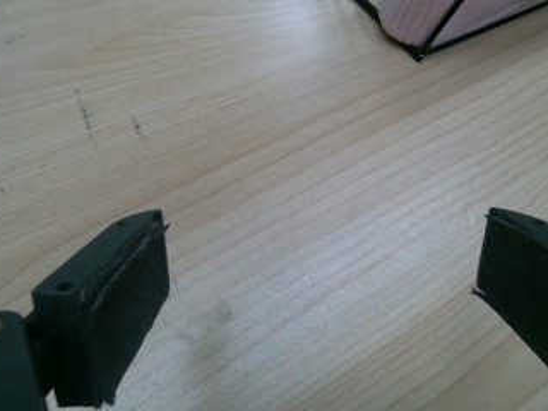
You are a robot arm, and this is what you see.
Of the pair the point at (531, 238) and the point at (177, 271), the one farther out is the point at (177, 271).
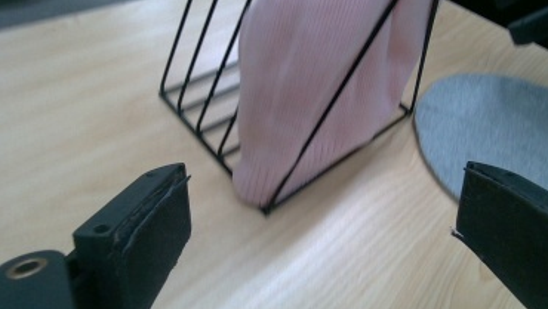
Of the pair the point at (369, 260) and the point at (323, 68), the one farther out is the point at (369, 260).
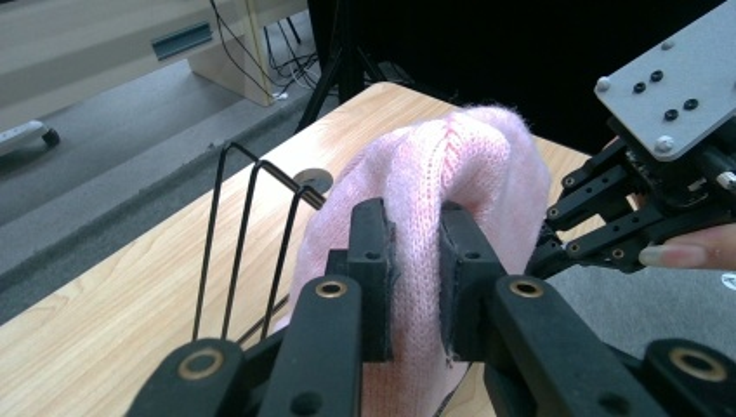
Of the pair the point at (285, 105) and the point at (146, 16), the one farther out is the point at (285, 105).
